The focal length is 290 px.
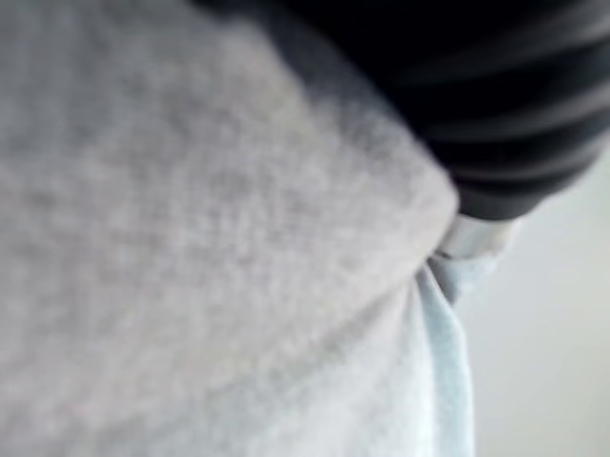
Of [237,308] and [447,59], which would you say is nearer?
[447,59]

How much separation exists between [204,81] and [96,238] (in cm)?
4.3

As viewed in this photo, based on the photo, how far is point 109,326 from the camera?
65mm

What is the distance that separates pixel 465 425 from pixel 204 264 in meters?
0.093

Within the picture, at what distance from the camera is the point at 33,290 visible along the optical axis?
59mm

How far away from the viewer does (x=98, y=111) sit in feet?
0.203

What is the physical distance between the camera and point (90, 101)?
0.202 ft

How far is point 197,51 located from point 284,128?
0.026m

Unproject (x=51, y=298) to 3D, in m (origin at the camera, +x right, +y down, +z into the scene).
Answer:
(-0.054, 0.013, 0.060)

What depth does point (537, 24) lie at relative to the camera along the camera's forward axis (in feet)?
0.139

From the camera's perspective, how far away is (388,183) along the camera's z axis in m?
0.062

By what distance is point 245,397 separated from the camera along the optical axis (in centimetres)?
5.1

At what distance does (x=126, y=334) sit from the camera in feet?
0.219

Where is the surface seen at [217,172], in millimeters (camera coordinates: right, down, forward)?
(-24, -16, 73)

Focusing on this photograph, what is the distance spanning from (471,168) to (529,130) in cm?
1.2

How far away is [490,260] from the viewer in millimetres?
97

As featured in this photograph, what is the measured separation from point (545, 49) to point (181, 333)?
9.2 centimetres

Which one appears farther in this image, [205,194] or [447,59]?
[205,194]

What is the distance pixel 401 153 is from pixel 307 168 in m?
0.029

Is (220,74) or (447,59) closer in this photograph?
(447,59)

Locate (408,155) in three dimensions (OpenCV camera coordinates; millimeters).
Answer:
(20, -17, 61)
